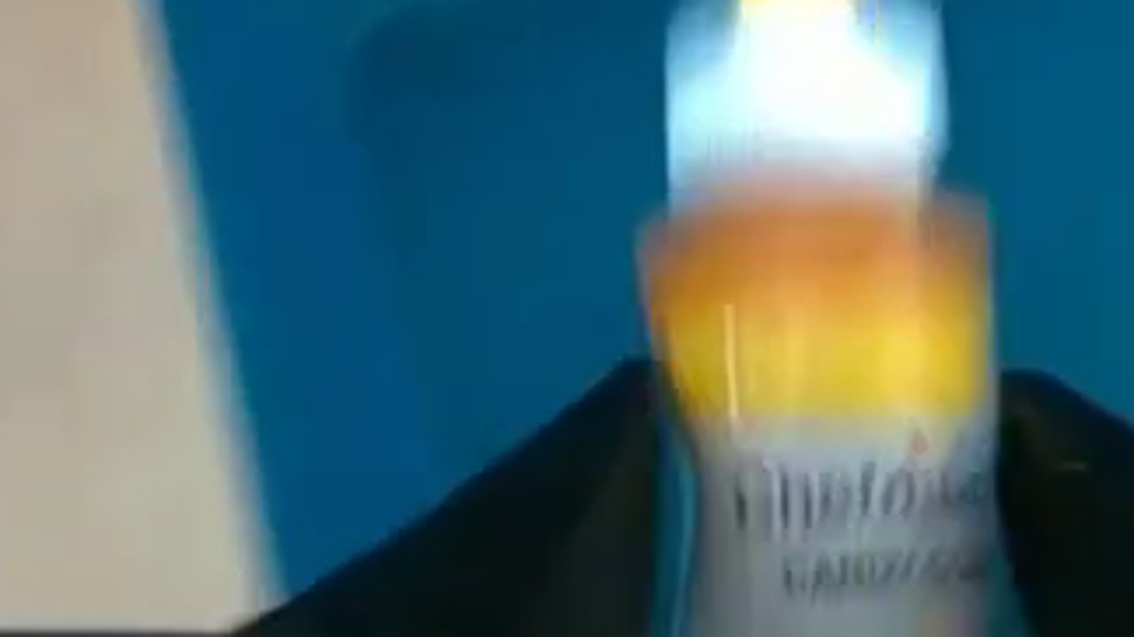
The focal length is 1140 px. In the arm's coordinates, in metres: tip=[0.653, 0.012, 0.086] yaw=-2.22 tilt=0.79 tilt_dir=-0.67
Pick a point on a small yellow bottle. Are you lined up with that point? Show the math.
Small yellow bottle: at (820, 383)
Where the gripper would land, going straight down: (821, 416)
Offset right in the picture ≈ -0.002 m
Offset up in the picture ≈ -0.003 m
Picture right, in the arm's axes = (cos(yaw), sin(yaw)) = (cos(-2.22), sin(-2.22)) = (-0.605, -0.797)
Picture up, in the arm's axes = (-sin(yaw), cos(yaw)) = (0.797, -0.605)
Move = offset right × picture right + offset up × picture up = -0.002 × (-0.605, -0.797) + (-0.003) × (0.797, -0.605) = (-0.001, 0.003) m
New position = tip + move = (0.653, 0.012) + (-0.001, 0.003) = (0.652, 0.015) m
Distance to move = √((-0.001)² + 0.003²) = 0.003 m
Lined up (within 0.02 m)? 0.003 < 0.02, so yes
